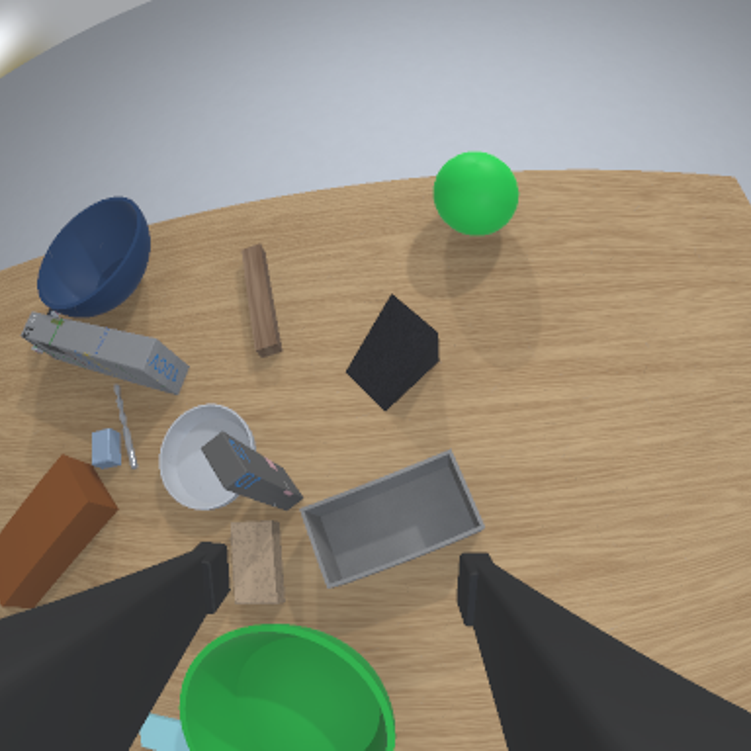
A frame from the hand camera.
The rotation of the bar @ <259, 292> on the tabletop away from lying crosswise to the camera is 75 deg.
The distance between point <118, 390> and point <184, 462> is 97 millimetres.
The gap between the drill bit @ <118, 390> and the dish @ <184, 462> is 33 millimetres.
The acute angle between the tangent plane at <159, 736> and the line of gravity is 90 deg.
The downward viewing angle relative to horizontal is 66 deg.
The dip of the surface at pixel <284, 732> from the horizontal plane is 0 deg.
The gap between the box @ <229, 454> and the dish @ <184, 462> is 6 millimetres.
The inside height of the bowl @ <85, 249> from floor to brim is 53 millimetres.
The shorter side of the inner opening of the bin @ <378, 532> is 45 millimetres.
